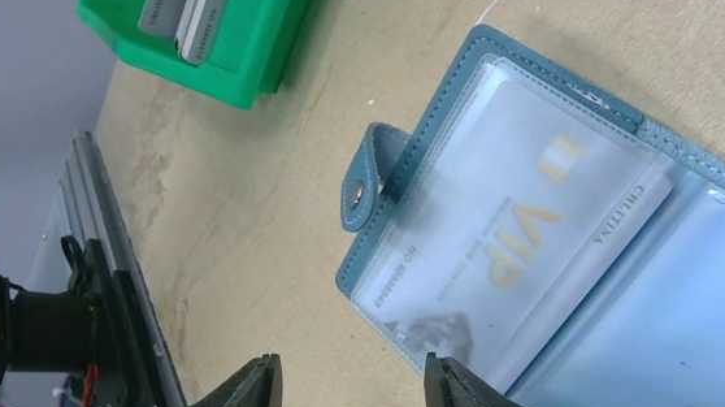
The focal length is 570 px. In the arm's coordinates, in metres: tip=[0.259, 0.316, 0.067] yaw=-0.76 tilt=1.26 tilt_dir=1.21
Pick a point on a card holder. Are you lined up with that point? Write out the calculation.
Card holder: at (669, 307)
Where the gripper would land if it went straight down: (485, 351)
Gap right in the image ≈ 0.063 m
Gap up in the image ≈ 0.006 m
Image right, in the arm's axes = (cos(yaw), sin(yaw)) = (cos(-0.76), sin(-0.76)) = (0.725, -0.689)
Image up, in the arm's axes = (-sin(yaw), cos(yaw)) = (0.689, 0.725)
Move = gap right × image right + gap up × image up = 0.063 × (0.725, -0.689) + 0.006 × (0.689, 0.725) = (0.050, -0.039) m
New position = tip + move = (0.259, 0.316) + (0.050, -0.039) = (0.309, 0.277) m
Distance to move = √(0.050² + (-0.039)²) = 0.063 m
Lined up (within 0.02 m)? 0.063 ≥ 0.02, so no
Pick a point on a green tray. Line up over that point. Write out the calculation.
Green tray: at (238, 73)
Where the gripper would land if it went straight down: (485, 351)
Gap right in the image ≈ -0.109 m
Gap up in the image ≈ 0.136 m
Image right, in the arm's axes = (cos(yaw), sin(yaw)) = (cos(-0.76), sin(-0.76)) = (0.725, -0.689)
Image up, in the arm's axes = (-sin(yaw), cos(yaw)) = (0.689, 0.725)
Move = gap right × image right + gap up × image up = -0.109 × (0.725, -0.689) + 0.136 × (0.689, 0.725) = (0.015, 0.174) m
New position = tip + move = (0.259, 0.316) + (0.015, 0.174) = (0.274, 0.490) m
Distance to move = √(0.015² + 0.174²) = 0.175 m
Lined up before the move (within 0.02 m)? 0.175 ≥ 0.02, so no
